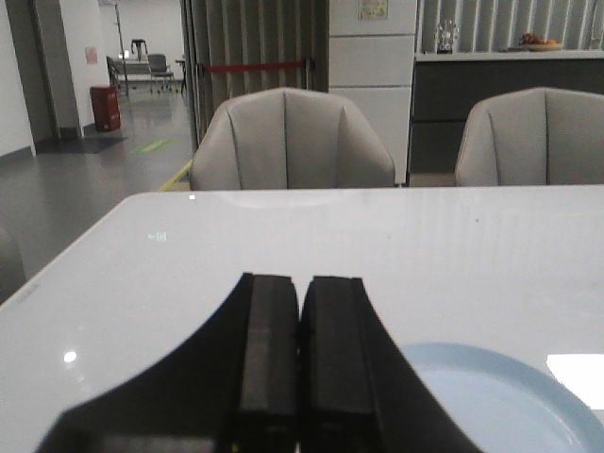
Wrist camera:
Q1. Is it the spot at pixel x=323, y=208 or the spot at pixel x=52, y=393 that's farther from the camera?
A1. the spot at pixel x=323, y=208

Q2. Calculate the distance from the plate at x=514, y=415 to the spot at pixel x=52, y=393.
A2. 377 mm

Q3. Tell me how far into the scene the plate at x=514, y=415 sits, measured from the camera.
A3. 356 mm

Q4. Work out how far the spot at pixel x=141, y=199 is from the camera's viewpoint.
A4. 909 mm

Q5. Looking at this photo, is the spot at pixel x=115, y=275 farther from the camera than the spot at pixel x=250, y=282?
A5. yes

